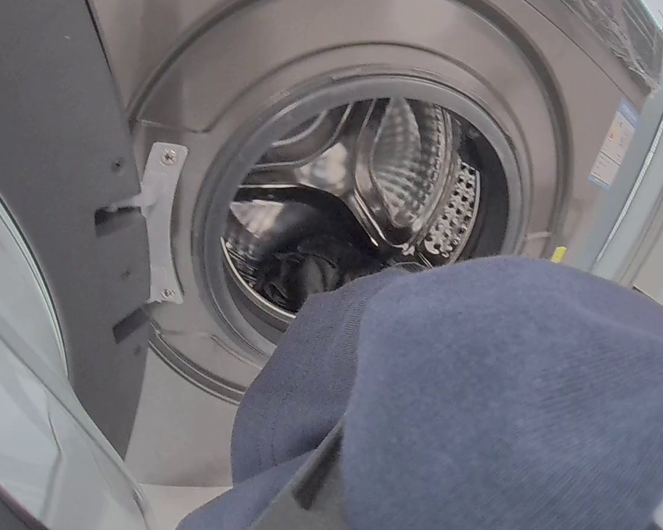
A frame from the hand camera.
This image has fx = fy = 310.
Question: How far does the surface at 476,36 lie from the point of view of this shot? Give it in inches. Roughly is fine. Tell me briefly.
Answer: 7in.

Question: Tell me the distance from the viewpoint to the surface at 228,74. Give it in inches. Roughly is fine. Tell me briefly.
Answer: The camera is 7in from the surface at 228,74.

Question: Is the gap between the camera and the surface at 496,74 smaller than 4in? Answer yes or no.
Answer: No.

